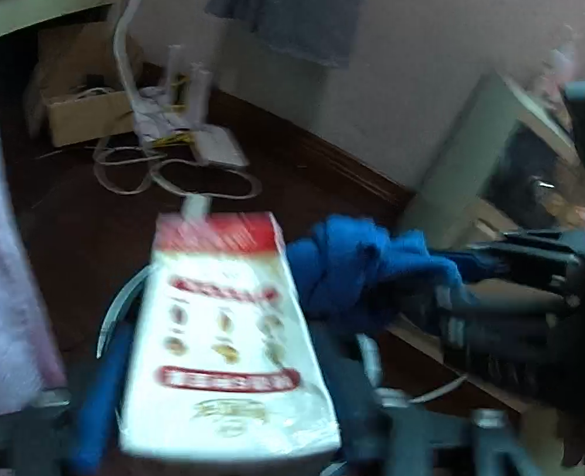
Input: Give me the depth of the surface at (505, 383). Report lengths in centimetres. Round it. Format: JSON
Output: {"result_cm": 10}
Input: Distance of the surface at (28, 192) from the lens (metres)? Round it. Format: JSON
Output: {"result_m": 0.57}
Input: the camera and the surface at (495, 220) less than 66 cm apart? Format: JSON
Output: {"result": true}
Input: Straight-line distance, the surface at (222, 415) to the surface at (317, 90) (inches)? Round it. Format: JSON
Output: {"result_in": 33}
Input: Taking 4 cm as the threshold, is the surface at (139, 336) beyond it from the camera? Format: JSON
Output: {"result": true}
